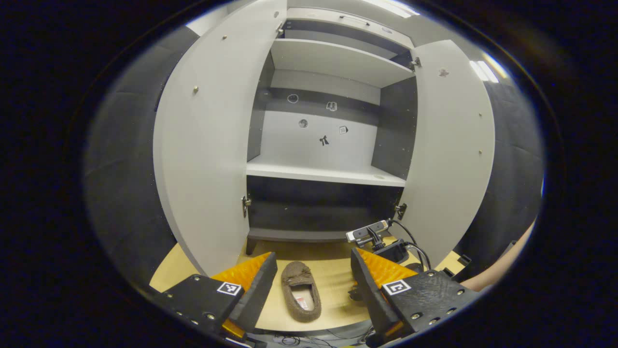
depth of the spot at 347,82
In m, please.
The camera is 0.483 m from the spot at 347,82.
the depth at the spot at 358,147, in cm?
It's 57.2 cm away.
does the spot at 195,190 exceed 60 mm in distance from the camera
yes
